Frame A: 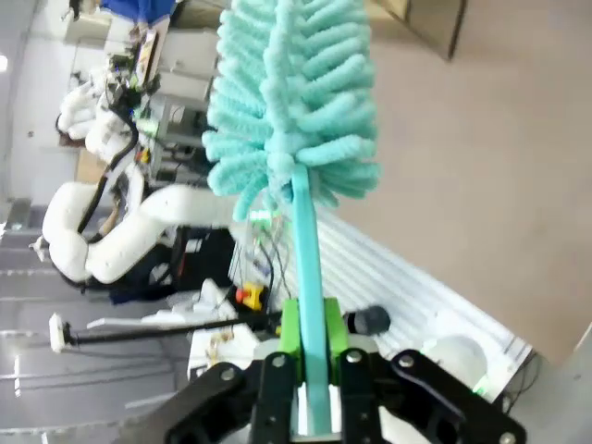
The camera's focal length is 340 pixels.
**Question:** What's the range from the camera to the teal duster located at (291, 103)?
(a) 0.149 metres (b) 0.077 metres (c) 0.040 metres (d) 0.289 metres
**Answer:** (a) 0.149 metres

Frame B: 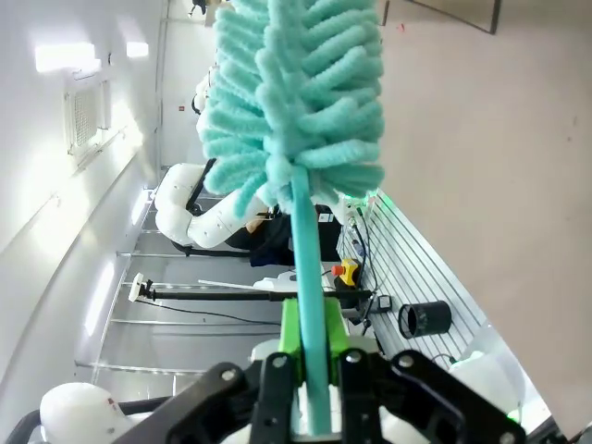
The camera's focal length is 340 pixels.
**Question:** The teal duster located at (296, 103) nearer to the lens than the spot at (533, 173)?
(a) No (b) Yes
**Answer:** (b) Yes

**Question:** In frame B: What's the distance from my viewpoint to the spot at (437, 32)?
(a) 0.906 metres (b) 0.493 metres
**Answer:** (b) 0.493 metres

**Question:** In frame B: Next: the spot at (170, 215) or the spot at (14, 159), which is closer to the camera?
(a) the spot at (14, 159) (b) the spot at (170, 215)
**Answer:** (b) the spot at (170, 215)

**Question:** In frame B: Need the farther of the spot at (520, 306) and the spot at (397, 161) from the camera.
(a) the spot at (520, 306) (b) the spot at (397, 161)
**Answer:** (b) the spot at (397, 161)

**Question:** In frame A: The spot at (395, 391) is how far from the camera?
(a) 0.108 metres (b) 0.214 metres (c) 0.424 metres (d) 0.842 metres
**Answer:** (a) 0.108 metres

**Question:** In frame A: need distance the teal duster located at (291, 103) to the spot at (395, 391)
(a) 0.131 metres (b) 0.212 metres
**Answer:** (a) 0.131 metres

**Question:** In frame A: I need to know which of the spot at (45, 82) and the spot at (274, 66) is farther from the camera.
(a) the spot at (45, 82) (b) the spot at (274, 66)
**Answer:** (a) the spot at (45, 82)

